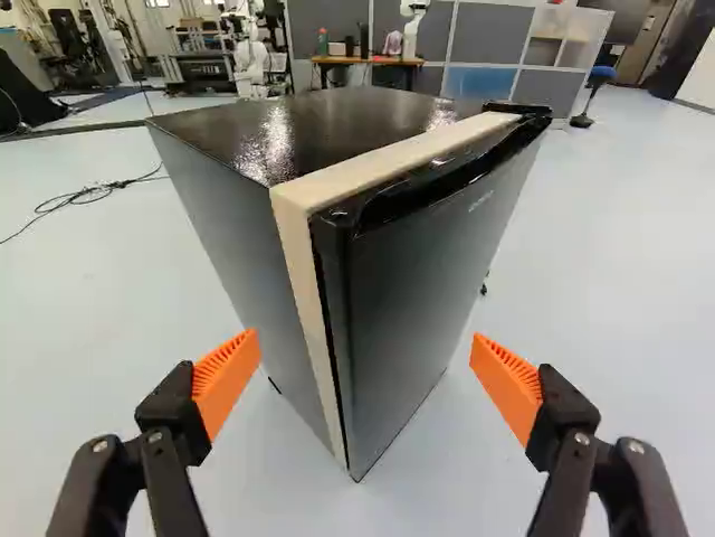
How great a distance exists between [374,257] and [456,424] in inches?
30.99

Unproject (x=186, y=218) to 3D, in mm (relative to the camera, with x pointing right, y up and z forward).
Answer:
(-1157, 386, 1686)

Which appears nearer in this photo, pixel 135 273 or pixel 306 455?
pixel 306 455

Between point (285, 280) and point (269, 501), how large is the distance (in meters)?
0.679

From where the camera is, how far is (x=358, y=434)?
0.455m

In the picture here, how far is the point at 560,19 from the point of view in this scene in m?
2.815

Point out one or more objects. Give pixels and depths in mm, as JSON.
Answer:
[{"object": "cream strip", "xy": [390, 161], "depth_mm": 262}]

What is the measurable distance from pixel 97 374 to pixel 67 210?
1595 millimetres

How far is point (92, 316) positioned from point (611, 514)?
160.0 cm

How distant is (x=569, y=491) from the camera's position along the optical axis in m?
0.086

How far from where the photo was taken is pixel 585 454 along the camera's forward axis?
9.8 centimetres

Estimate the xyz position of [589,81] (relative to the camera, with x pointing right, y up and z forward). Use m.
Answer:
(2.905, 2.609, 3.405)

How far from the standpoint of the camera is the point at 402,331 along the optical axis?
0.368 m

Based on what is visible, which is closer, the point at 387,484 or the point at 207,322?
the point at 387,484

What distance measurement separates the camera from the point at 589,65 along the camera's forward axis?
309.6 cm

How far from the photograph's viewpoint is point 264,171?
0.243 m

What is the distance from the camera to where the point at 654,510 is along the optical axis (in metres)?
0.078

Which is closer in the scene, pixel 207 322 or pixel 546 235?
pixel 207 322
